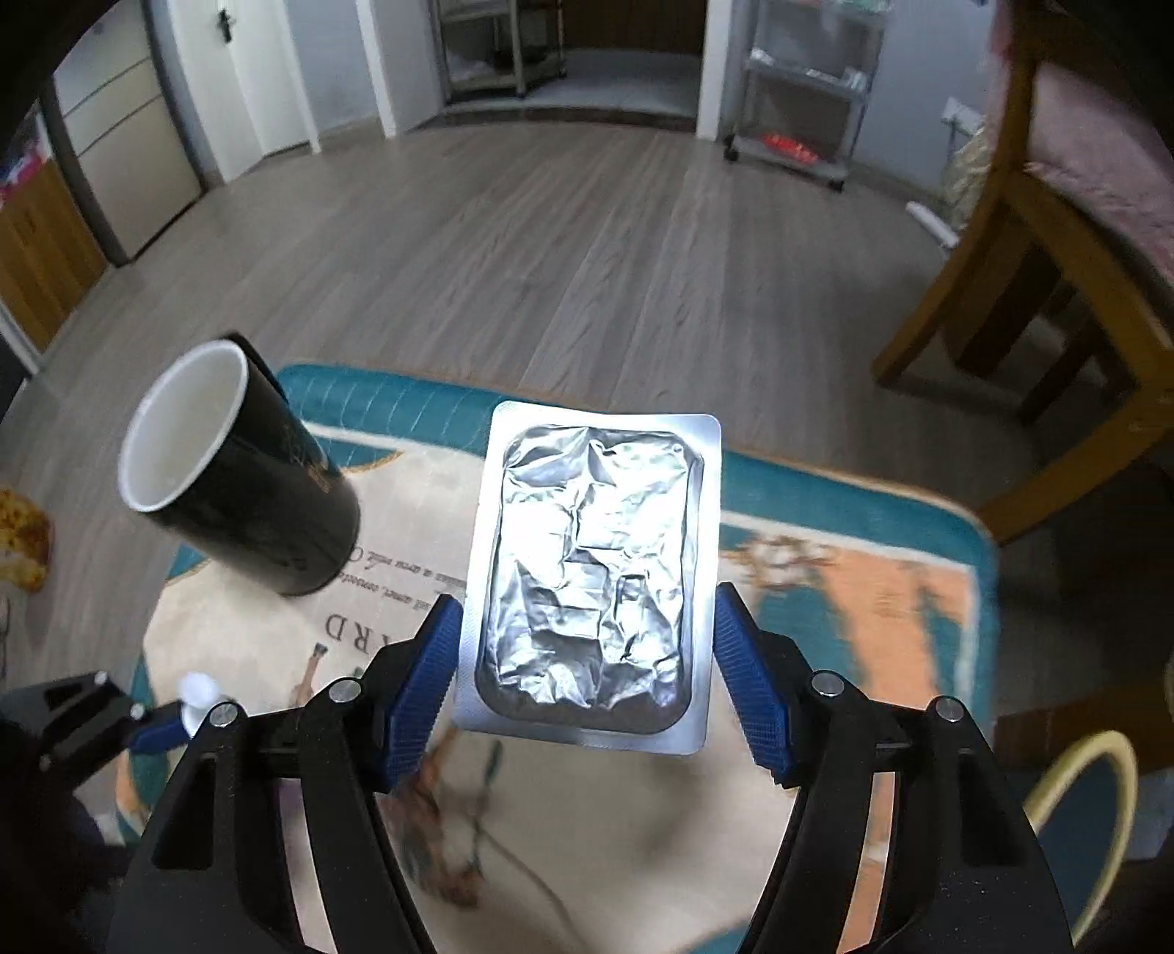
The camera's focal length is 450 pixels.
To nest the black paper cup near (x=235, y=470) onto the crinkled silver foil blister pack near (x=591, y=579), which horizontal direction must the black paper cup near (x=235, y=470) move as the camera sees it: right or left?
right
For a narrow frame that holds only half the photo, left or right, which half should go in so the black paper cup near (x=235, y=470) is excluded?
right
